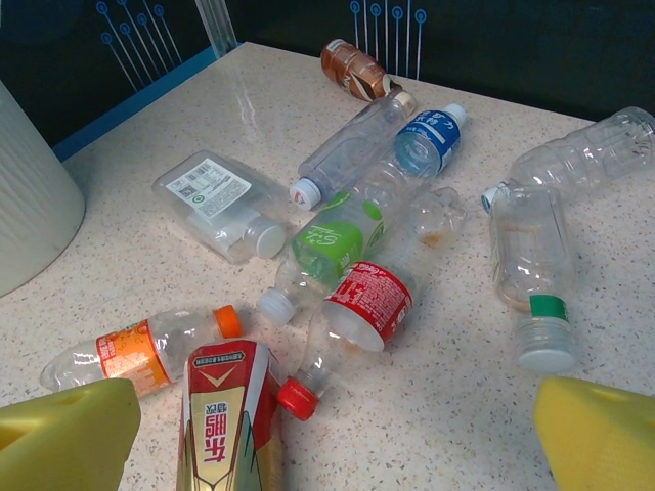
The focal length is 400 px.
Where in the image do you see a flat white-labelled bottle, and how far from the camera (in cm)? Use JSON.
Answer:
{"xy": [211, 195], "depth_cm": 42.7}

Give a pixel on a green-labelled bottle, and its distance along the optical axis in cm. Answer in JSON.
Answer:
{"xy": [333, 246], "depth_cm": 35.2}

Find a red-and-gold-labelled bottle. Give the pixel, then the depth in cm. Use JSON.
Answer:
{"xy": [224, 419], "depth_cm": 26.1}

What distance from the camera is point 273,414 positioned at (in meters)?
0.286

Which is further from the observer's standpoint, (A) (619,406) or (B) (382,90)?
(B) (382,90)

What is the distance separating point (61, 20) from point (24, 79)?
0.343ft

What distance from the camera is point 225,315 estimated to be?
0.353 metres

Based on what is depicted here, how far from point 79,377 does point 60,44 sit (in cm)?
55.2

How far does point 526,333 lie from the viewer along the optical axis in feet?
0.960

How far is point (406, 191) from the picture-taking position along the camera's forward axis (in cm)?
39.9

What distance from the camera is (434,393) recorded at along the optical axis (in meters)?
0.317

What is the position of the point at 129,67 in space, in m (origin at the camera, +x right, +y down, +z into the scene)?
(-0.350, -0.320, 0.696)

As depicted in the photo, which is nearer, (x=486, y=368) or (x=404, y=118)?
(x=486, y=368)

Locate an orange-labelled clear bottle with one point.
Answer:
[133, 348]

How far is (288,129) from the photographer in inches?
22.48

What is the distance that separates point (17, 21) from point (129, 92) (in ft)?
0.582

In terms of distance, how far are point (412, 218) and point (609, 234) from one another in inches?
7.47

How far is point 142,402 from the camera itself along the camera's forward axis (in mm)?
345

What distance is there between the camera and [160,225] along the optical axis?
0.483 meters

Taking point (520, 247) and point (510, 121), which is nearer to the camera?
point (520, 247)

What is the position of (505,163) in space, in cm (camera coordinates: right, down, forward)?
(20.7, -10.2, 46.9)
